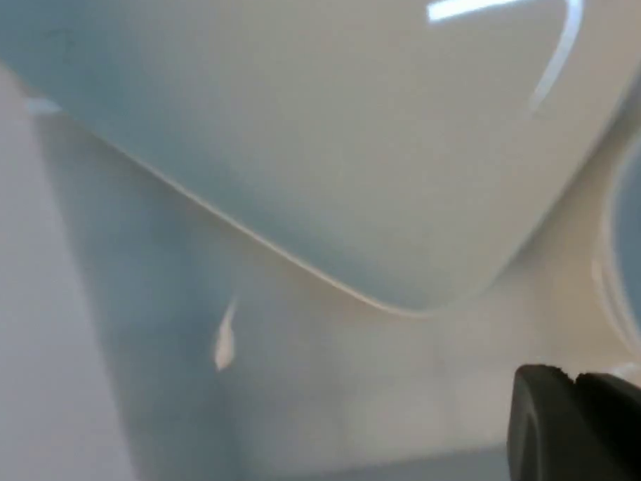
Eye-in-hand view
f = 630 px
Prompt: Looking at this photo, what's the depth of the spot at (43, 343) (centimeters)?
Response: ~27.6 cm

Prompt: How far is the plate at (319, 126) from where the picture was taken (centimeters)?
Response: ~25.6 cm

